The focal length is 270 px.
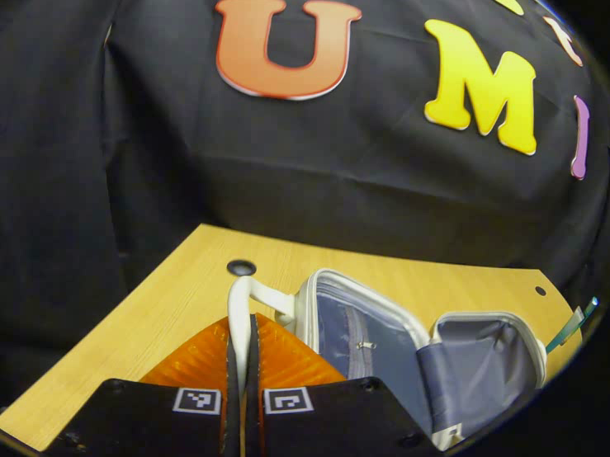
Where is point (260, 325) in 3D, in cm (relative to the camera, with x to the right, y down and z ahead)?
(-2.1, 5.9, 13.0)

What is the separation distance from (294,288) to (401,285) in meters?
0.216

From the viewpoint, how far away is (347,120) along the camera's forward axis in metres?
0.453

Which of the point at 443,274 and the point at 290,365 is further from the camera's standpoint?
the point at 443,274

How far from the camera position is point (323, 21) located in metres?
0.367

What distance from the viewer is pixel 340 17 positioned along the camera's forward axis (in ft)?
1.181

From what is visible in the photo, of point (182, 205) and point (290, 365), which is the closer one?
point (290, 365)

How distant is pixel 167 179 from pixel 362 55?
51.3cm

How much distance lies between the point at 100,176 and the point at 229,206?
30.9cm

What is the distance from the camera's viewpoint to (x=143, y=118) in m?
0.433

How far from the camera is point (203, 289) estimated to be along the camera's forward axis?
0.356 meters

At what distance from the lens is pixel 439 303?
43.7cm

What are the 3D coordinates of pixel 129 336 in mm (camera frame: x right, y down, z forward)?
(-193, 152, 231)

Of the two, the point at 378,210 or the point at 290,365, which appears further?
the point at 378,210

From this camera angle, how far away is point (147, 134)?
452mm

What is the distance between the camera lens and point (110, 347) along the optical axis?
20.5cm

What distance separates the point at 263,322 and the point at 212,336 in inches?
1.15

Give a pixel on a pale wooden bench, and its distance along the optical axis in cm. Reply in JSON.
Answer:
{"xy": [185, 294], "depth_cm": 33.4}
